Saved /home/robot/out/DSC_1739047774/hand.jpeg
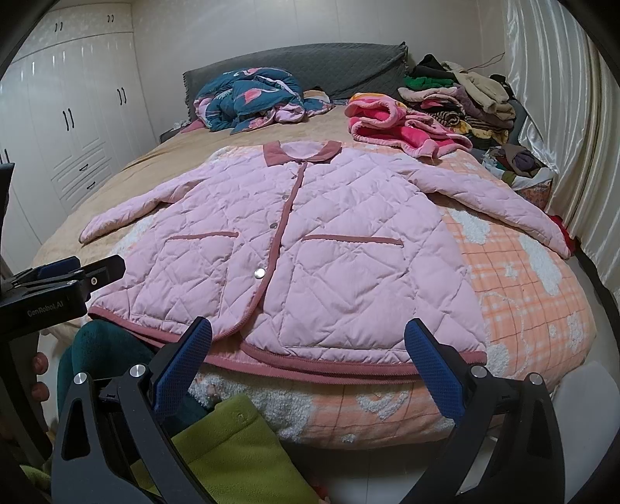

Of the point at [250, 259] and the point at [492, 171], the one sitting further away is the point at [492, 171].
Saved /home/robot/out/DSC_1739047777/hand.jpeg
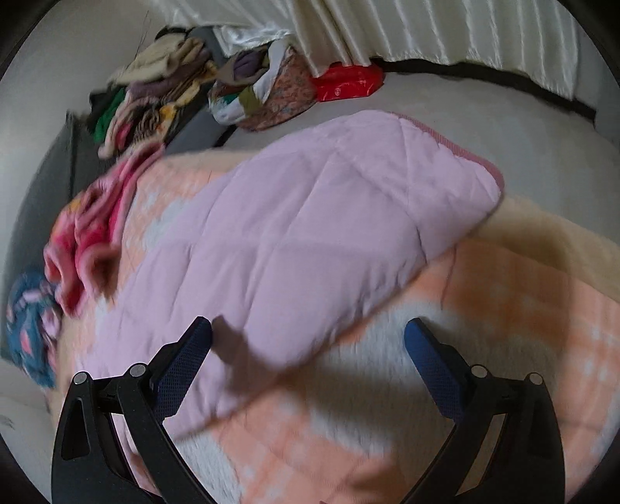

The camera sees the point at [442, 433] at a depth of 0.06 m.
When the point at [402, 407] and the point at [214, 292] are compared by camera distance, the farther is the point at [214, 292].
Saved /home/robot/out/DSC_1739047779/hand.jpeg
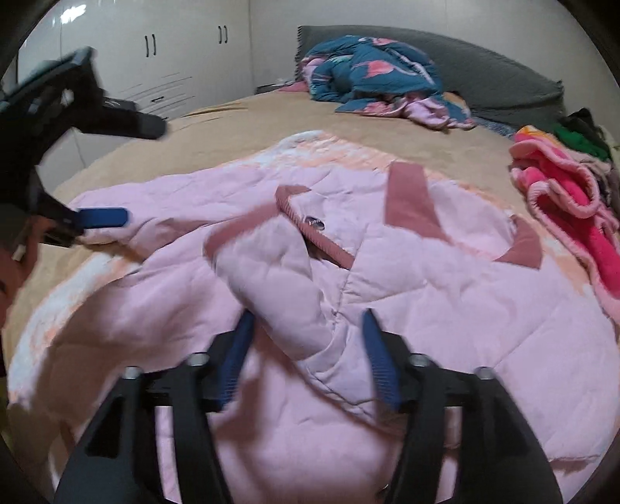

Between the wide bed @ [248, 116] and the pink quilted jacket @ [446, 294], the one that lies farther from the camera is the wide bed.
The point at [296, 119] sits 0.71 m from the camera.
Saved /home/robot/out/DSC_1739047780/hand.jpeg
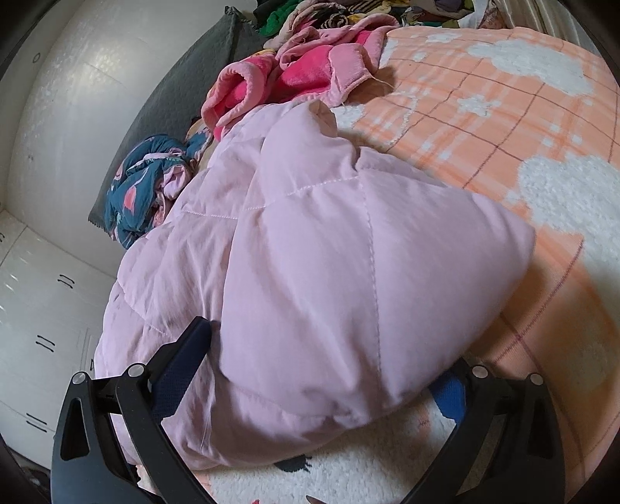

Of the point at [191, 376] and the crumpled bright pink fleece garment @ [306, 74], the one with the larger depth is the crumpled bright pink fleece garment @ [306, 74].
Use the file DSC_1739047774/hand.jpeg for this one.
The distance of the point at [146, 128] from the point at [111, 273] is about 3.17 m.
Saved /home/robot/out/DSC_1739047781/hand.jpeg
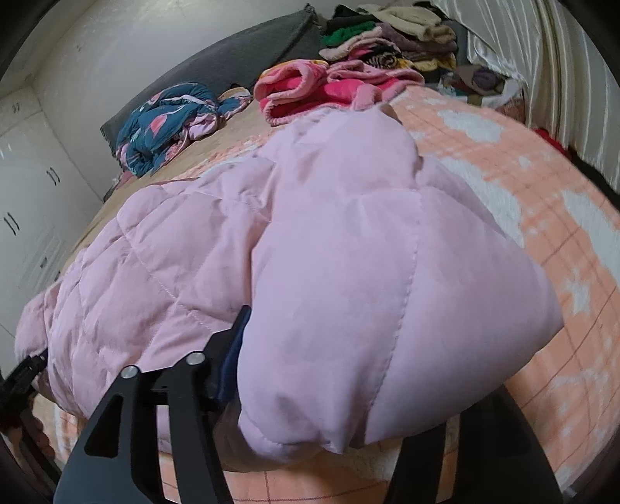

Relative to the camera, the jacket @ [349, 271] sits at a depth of 0.07 m.
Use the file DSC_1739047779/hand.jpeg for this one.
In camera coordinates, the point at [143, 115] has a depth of 0.09 m.
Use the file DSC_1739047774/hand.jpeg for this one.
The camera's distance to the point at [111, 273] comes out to 0.13 m.
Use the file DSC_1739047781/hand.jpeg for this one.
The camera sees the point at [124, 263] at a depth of 0.13 m.
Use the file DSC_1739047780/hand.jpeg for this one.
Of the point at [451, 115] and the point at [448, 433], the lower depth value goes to the point at [448, 433].
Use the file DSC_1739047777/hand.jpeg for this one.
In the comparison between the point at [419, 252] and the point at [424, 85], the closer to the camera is the point at [419, 252].
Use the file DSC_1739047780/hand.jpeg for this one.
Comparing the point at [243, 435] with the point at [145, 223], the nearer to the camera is the point at [243, 435].
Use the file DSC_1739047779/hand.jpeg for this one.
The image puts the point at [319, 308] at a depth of 0.12 m.
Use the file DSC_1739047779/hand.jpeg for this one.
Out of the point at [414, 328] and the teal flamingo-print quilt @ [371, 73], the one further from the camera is the teal flamingo-print quilt @ [371, 73].
